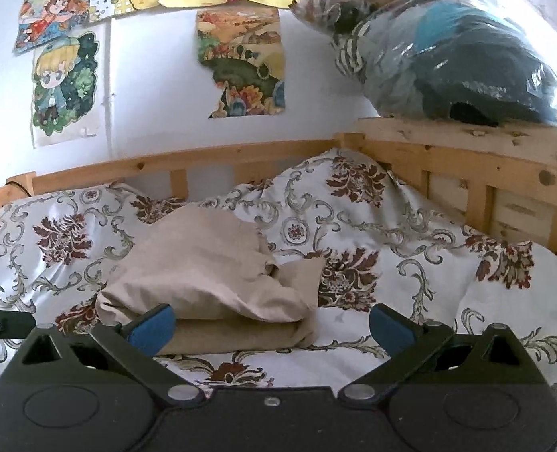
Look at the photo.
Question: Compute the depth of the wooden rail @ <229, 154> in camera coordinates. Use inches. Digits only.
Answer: 33.3

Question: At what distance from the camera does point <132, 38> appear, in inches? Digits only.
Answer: 28.6

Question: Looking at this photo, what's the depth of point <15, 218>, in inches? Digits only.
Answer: 20.1

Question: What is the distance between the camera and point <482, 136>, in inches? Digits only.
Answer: 18.0

